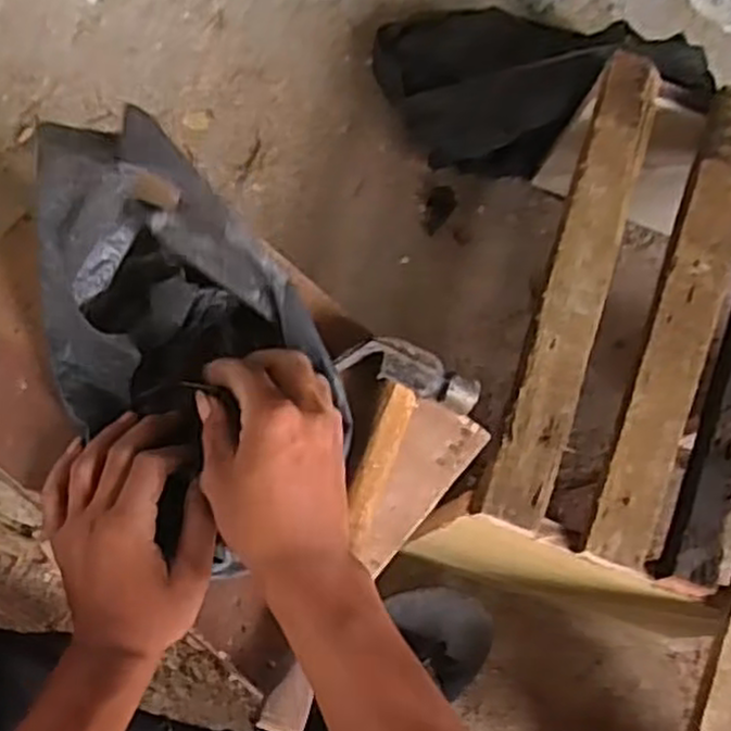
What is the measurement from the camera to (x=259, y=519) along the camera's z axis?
1.297ft

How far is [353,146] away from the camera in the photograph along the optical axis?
33.11 inches

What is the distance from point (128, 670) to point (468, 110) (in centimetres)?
58.0

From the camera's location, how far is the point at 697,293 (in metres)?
0.659

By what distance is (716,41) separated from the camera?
100.1 centimetres

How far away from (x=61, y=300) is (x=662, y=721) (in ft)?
2.082

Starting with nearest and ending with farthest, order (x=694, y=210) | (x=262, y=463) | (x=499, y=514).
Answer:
(x=262, y=463)
(x=499, y=514)
(x=694, y=210)

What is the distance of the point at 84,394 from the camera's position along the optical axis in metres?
0.481

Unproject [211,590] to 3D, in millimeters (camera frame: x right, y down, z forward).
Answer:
(-94, 137, 464)

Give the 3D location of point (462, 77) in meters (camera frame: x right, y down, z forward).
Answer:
(0.074, -0.231, 0.790)

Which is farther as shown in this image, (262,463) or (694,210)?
(694,210)

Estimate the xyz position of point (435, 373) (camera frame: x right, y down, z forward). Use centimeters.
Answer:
(3.9, 1.0, 52.0)

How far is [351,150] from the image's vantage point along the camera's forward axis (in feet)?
2.749

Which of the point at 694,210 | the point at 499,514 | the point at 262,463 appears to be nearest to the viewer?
the point at 262,463

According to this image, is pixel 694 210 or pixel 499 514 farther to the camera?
pixel 694 210

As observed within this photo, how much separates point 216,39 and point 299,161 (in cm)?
14.7

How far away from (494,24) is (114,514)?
1.952 ft

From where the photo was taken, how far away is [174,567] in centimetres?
43.2

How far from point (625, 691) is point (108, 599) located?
0.530 meters

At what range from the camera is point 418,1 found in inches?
35.63

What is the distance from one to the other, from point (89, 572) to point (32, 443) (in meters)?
0.096

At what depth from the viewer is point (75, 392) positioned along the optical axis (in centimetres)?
47.9
